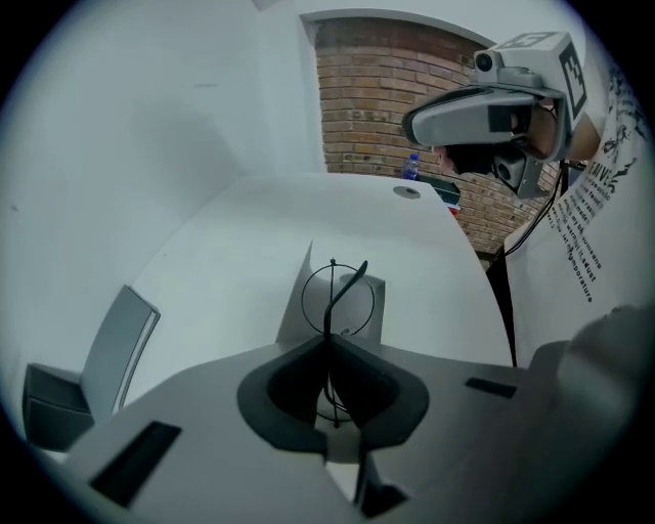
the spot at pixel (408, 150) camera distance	0.772 m
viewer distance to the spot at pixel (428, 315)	0.158 m
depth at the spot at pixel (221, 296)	0.184 m
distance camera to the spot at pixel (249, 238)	0.255 m
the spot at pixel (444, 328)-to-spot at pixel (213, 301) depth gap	0.032 m
